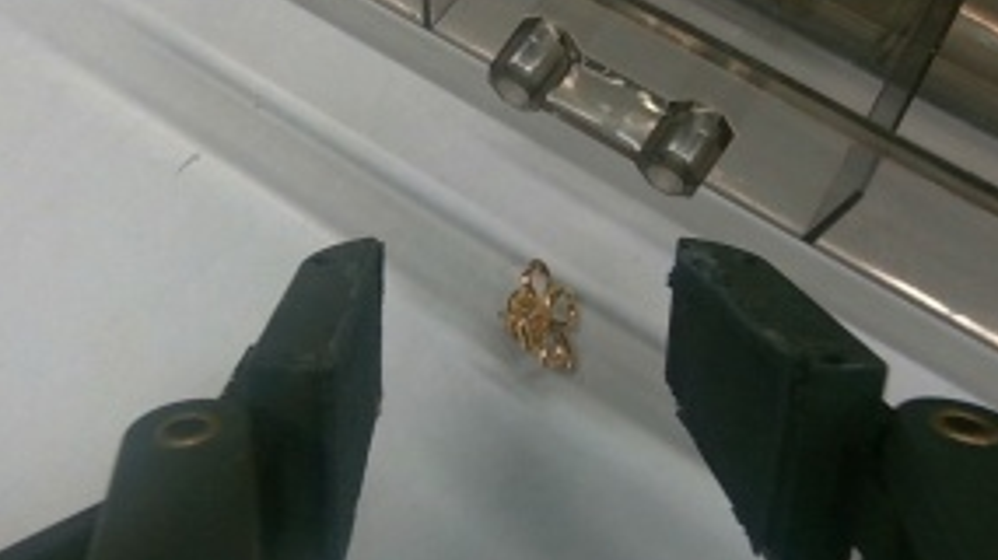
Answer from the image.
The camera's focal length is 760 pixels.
how wide the small gold trinket @ [541, 313] is? Answer in a sentence.
The real width of the small gold trinket @ [541, 313] is roughly 1.6 cm.

